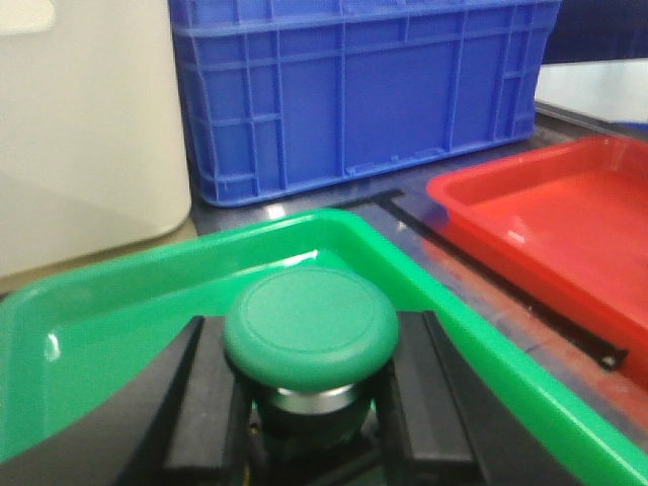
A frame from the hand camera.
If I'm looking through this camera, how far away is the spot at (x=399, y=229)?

about 44.9 centimeters

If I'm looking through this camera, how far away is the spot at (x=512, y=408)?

about 25.8 centimeters

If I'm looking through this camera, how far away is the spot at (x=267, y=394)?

about 10.4 centimeters

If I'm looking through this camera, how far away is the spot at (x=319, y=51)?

about 45.6 centimeters

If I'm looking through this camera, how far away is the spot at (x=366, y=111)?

about 50.9 centimeters

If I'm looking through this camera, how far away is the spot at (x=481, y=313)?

about 34.6 centimeters

